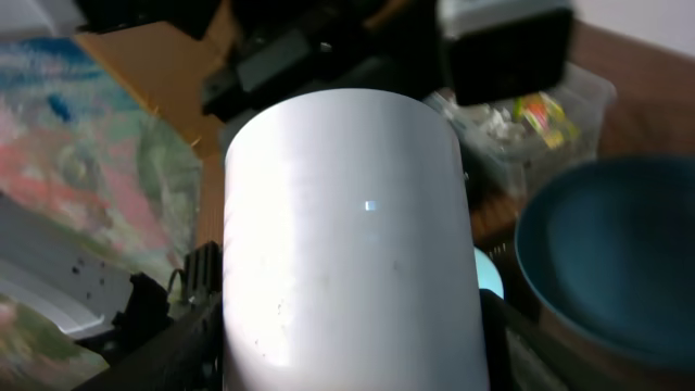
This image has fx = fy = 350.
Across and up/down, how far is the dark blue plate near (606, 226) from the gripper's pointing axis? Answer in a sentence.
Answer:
The gripper should go 26.5 cm right and 10.6 cm down.
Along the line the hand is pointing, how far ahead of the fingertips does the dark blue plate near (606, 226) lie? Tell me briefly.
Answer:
24.0 cm in the pointing direction.
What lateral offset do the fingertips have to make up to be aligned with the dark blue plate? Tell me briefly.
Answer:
Close to 26.5 cm right.
